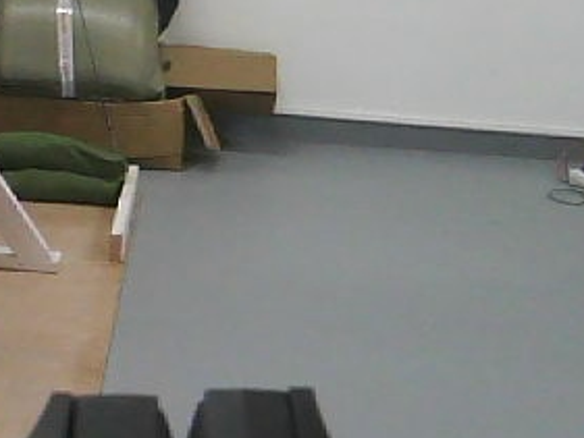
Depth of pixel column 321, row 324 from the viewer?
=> 247.0 cm
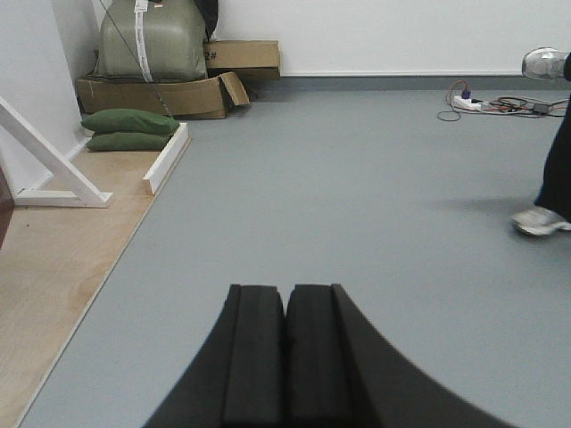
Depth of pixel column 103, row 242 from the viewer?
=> 165.8 cm
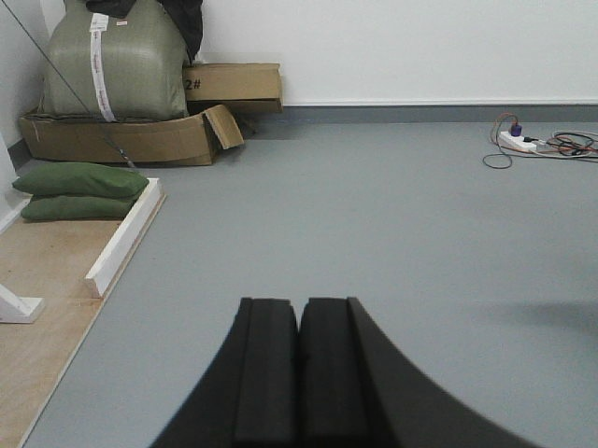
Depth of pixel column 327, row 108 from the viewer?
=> 268.5 cm
